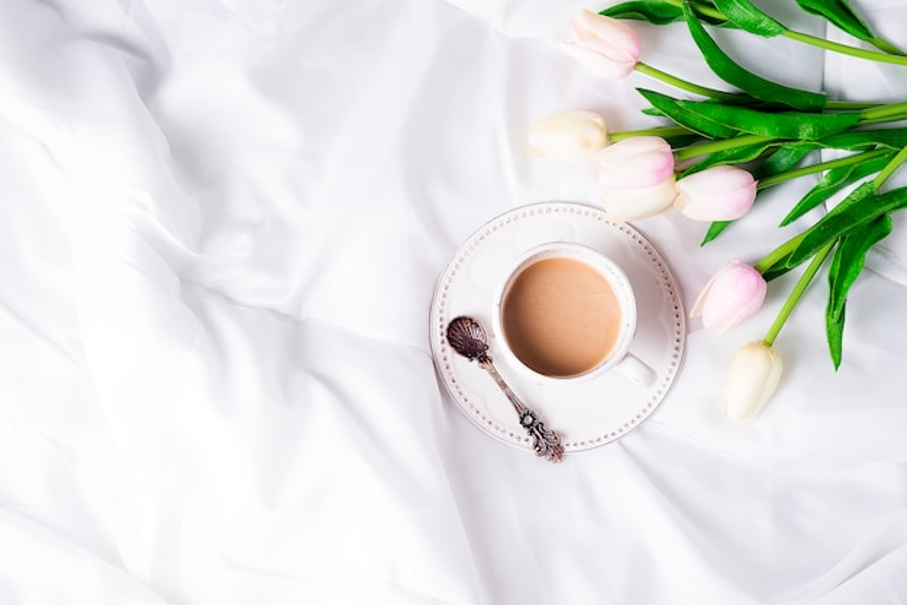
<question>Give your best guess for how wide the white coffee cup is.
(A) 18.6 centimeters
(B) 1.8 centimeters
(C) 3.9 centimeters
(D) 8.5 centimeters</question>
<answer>D</answer>
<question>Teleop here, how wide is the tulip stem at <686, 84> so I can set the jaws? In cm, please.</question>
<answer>0.5 centimeters.</answer>
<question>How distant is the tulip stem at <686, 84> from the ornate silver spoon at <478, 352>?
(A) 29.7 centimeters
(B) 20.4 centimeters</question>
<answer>B</answer>
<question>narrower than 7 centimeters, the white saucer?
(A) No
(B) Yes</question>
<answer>A</answer>
